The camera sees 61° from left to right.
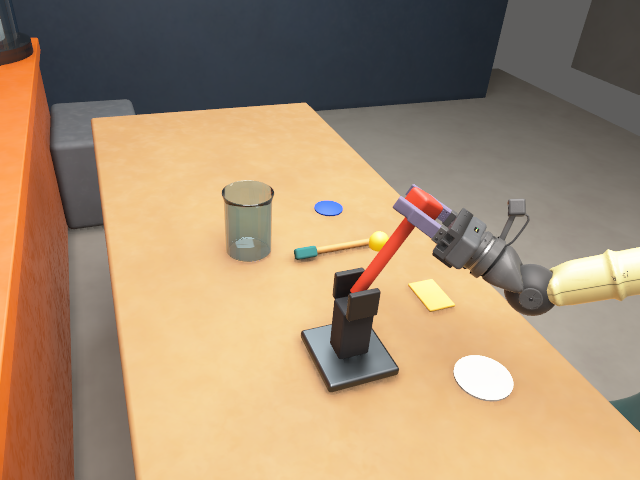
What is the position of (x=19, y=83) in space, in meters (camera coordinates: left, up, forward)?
(1.095, 0.570, 1.987)

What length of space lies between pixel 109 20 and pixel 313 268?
113.60 inches

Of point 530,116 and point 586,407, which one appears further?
point 530,116

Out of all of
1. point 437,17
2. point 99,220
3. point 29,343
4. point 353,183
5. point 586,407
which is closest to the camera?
point 586,407

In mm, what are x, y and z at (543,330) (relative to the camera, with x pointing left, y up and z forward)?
(-922, -373, 2248)

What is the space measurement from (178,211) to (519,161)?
2.904m

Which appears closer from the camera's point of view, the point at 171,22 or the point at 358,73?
the point at 171,22

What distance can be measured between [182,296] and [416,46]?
12.063 ft

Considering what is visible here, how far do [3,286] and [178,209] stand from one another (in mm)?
417

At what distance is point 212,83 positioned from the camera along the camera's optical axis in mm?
3780

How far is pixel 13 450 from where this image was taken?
37.69 inches

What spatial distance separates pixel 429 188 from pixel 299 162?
5.900 ft

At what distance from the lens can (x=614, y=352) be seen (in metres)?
2.166

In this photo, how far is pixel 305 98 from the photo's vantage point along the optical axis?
410.0 cm

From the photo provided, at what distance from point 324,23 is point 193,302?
10.685 feet

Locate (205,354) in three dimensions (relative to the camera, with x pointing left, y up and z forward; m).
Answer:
(0.197, -0.197, 0.937)

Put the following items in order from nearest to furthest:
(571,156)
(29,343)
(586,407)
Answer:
(586,407)
(29,343)
(571,156)

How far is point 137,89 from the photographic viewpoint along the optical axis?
3.617 meters

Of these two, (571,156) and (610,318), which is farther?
(571,156)

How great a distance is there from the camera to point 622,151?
12.819 feet

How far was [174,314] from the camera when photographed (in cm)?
101.5

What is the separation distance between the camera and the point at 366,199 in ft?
4.689

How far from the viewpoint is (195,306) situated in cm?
103.8
